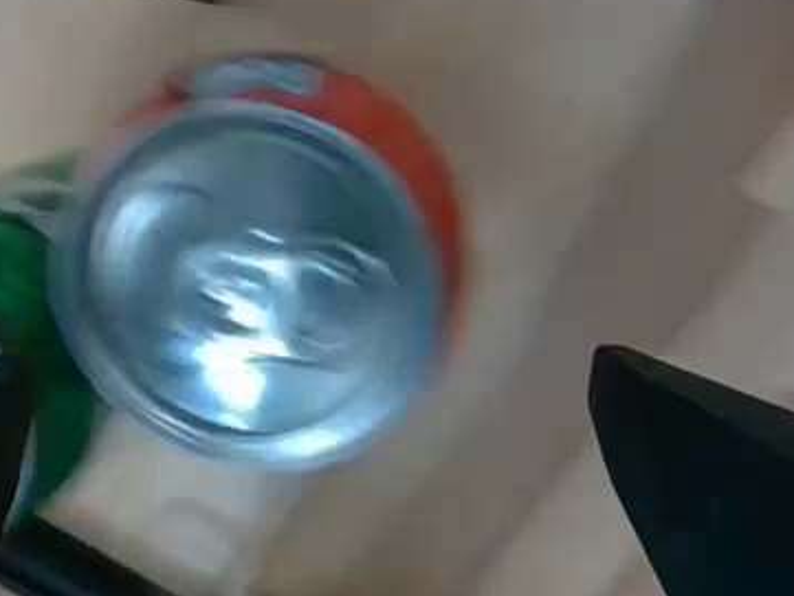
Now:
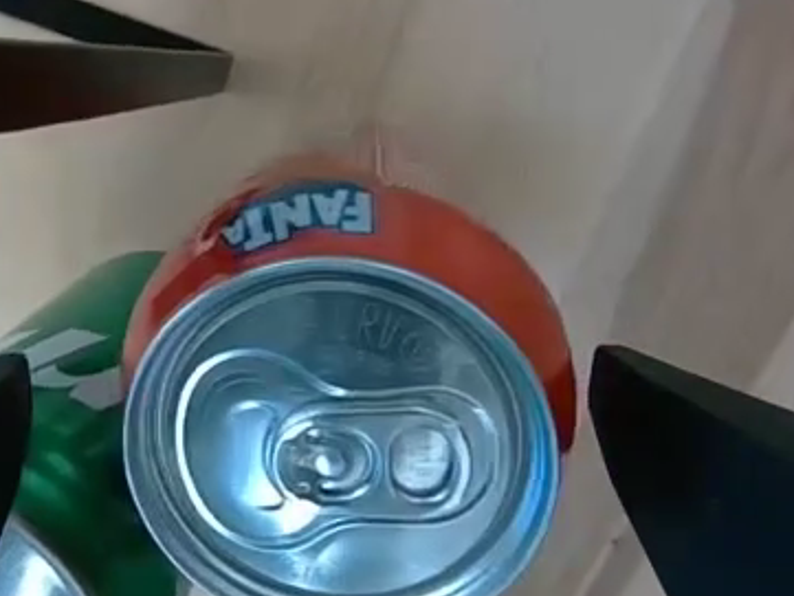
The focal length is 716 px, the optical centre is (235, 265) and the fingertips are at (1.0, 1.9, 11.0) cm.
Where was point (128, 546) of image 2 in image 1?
[65, 377]
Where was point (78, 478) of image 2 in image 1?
[23, 288]
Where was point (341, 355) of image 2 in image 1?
[265, 200]
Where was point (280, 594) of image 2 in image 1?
[178, 416]
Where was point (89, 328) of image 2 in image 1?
[51, 179]
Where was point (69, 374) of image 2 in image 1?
[29, 206]
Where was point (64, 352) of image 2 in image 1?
[27, 191]
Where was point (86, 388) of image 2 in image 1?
[43, 221]
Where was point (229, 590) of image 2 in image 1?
[131, 402]
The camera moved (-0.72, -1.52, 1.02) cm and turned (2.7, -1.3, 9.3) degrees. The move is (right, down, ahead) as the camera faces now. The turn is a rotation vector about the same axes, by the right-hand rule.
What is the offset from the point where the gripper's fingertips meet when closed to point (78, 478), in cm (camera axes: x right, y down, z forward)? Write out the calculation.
In image 1: (23, 288)
Lens distortion: small
Corrected for the turn = (23, 288) rotated by (-2.7, 1.3, -9.3) degrees = (49, 354)
Parallax in y = 354 − 478 = -124 px
Pixels from centre = 354 − 265 = 89 px
Depth = (focal length × move down − pixels from centre × move ahead) / parallax = (716 × (-1.52) − 89 × 1.02) / (-124) = (-1088.32 − 90.78) / (-124) = -1179.1 / (-124) = 9.5 cm
Right of the camera = (x − centre x) × depth / focal length = (78 − 235) × 9.5 / 716 = -2.1 cm
Down from the camera = (y − centre y) × depth / focal length = (478 − 265) × 9.5 / 716 = 2.8 cm
Offset = (right, down, depth) − fingertips = (-2.1, 2.8, 9.5) − (1.0, 1.9, 11.0) = (-3.1, 0.9, -1.5) cm
If I closed now, would that point be between the fingertips? maybe
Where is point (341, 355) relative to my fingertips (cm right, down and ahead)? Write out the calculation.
In image 1: (265, 200)
Lens distortion: small
Corrected for the turn = (265, 200) rotated by (-2.7, 1.3, -9.3) degrees = (273, 228)
Parallax in y = 228 − 355 = -127 px
Pixels from centre = 228 − 265 = -37 px
Depth = (focal length × move down − pixels from centre × move ahead) / parallax = (716 × (-1.52) − (-37) × 1.02) / (-127) = (-1088.32 − (-37.74)) / (-127) = -1050.58 / (-127) = 8.3 cm
Right of the camera = (x − centre x) × depth / focal length = (341 − 235) × 8.3 / 716 = 1.2 cm
Down from the camera = (y − centre y) × depth / focal length = (355 − 265) × 8.3 / 716 = 1.0 cm
Offset = (right, down, depth) − fingertips = (1.2, 1.0, 8.3) − (1.0, 1.9, 11.0) = (0.2, -0.9, -2.7) cm
If I closed now, would that point be between the fingertips? maybe
